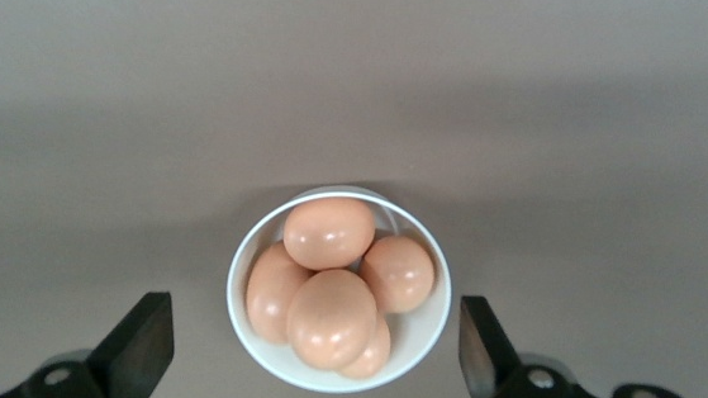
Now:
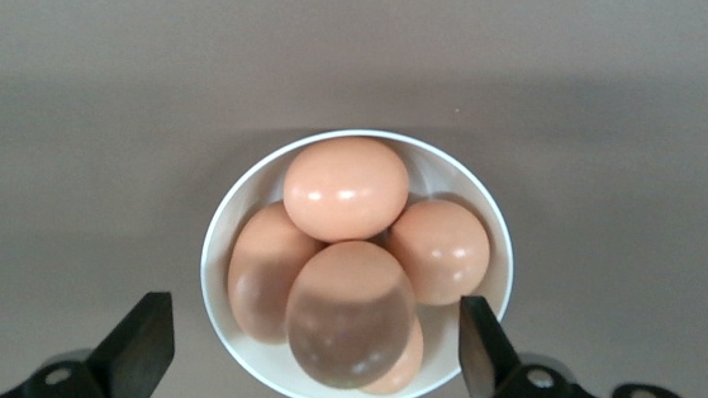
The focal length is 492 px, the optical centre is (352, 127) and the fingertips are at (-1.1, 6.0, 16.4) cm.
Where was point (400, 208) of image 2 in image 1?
[369, 243]
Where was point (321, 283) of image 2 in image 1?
[311, 301]
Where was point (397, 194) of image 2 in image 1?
[365, 234]
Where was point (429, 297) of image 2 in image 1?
[391, 307]
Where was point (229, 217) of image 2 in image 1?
[246, 254]
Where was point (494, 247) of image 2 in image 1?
[437, 270]
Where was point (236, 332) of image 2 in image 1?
[254, 338]
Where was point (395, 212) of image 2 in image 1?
[365, 246]
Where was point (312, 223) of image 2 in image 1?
[304, 257]
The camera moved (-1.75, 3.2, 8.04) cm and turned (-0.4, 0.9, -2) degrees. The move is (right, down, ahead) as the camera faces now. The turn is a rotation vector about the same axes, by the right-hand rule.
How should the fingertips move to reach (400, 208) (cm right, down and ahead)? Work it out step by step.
In image 1: (369, 243)
Lens distortion: small
Without the rotation = (369, 243) rotated by (0.4, -0.9, 2) degrees = (357, 240)
Disparity in x = 357 - 400 = -43 px
Pixels from centre = 357 - 352 = 5 px
Depth = (focal length * move right - pixels from centre * move ahead) / disparity = (492 * (-1.75) - 5 * 8.04) / (-43) = (-861 - 40.2) / (-43) = -901.2 / (-43) = 21.0 cm
Right of the camera = (x - centre x) * depth / focal length = (400 - 352) * 21.0 / 492 = 2.0 cm
Down from the camera = (y - centre y) * depth / focal length = (208 - 127) * 21.0 / 492 = 3.5 cm
From the fingertips = (right, down, depth) - fingertips = (2.0, 3.5, 21.0) - (-1.1, 6.0, 16.4) = (3.1, -2.5, 4.6) cm
Between the fingers? no
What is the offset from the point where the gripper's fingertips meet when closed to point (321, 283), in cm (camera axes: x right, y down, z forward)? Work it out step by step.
In image 1: (311, 301)
Lens distortion: small
Without the rotation = (311, 301) rotated by (0.4, -0.9, 2) degrees = (297, 296)
Disparity in x = 297 - 321 = -24 px
Pixels from centre = 297 - 352 = -55 px
Depth = (focal length * move right - pixels from centre * move ahead) / disparity = (492 * (-1.75) - (-55) * 8.04) / (-24) = (-861 - (-442.2)) / (-24) = -418.8 / (-24) = 17.4 cm
Right of the camera = (x - centre x) * depth / focal length = (321 - 352) * 17.4 / 492 = -1.1 cm
Down from the camera = (y - centre y) * depth / focal length = (283 - 127) * 17.4 / 492 = 5.5 cm
From the fingertips = (right, down, depth) - fingertips = (-1.1, 5.5, 17.4) - (-1.1, 6.0, 16.4) = (0.0, -0.5, 1.0) cm
Between the fingers? maybe
